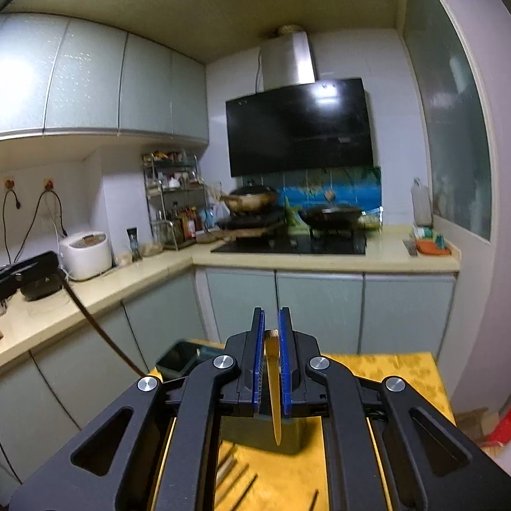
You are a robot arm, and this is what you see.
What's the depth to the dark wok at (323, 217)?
99.8 cm.
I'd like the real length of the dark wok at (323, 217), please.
27.3 cm.
